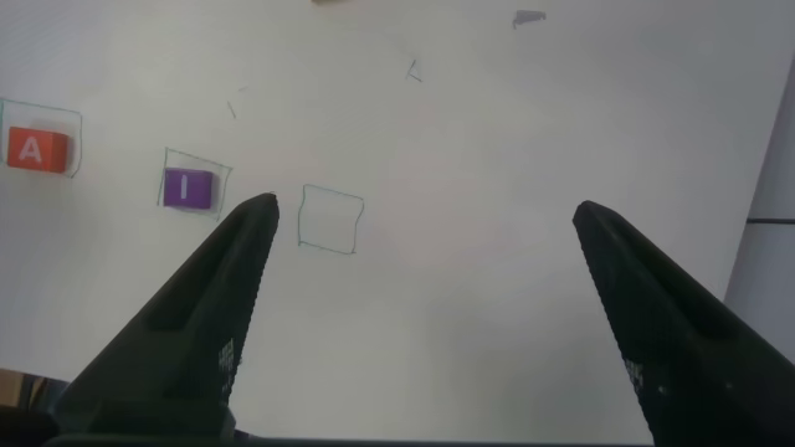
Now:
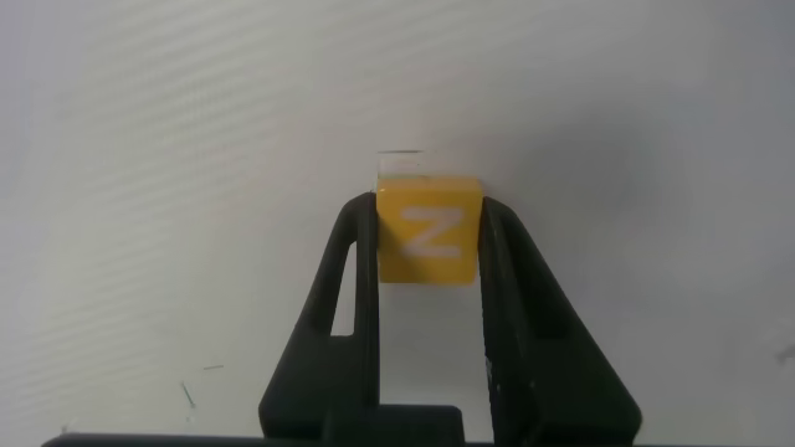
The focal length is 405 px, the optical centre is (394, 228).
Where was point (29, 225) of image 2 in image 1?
[154, 25]
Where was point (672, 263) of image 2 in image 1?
out of view
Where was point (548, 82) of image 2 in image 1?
out of view
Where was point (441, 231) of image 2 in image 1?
out of view
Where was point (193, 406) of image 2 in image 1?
[233, 116]
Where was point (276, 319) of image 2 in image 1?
[269, 52]
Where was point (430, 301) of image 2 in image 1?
[337, 27]
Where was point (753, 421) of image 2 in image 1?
[517, 65]
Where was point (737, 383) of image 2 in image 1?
[497, 44]
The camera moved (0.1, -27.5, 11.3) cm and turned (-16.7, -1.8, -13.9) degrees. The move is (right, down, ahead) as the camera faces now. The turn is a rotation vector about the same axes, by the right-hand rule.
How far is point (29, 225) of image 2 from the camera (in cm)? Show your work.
In image 1: (154, 25)
Lens distortion: small
Without the rotation = (154, 25) rotated by (16.7, 1.8, 13.9) degrees = (198, -216)
Parallax in y = -216 - 225 = -441 px
Pixels from centre = -216 - 228 = -444 px
Depth = (focal length * move down - pixels from centre * move ahead) / parallax = (405 * (-27.5) - (-444) * 11.3) / (-441) = (-11137.5 - (-5017.2)) / (-441) = -6120.3 / (-441) = 13.9 cm
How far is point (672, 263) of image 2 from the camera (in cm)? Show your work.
In image 1: out of view, so can't triangulate
Estimated depth ~ 14.1 cm
